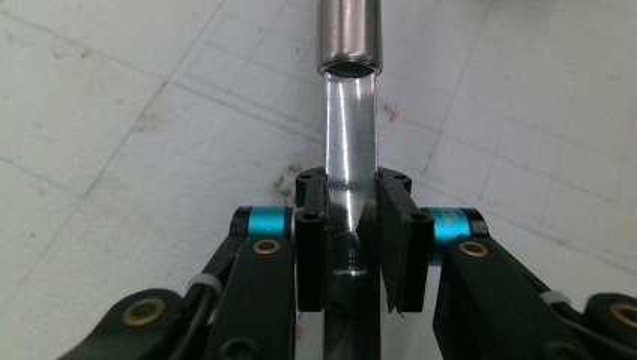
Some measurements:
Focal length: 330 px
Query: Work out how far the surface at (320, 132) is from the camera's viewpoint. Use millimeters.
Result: Maybe 143 mm.
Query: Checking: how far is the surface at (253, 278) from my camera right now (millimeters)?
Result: I'd say 62 mm.
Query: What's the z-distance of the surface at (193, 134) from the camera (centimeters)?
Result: 14.5 cm from the camera.
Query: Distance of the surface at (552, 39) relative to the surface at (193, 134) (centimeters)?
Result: Looks like 17.4 cm.
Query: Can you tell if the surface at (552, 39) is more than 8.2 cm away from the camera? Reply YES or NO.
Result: YES
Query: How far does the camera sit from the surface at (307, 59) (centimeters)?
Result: Depth: 15.6 cm.
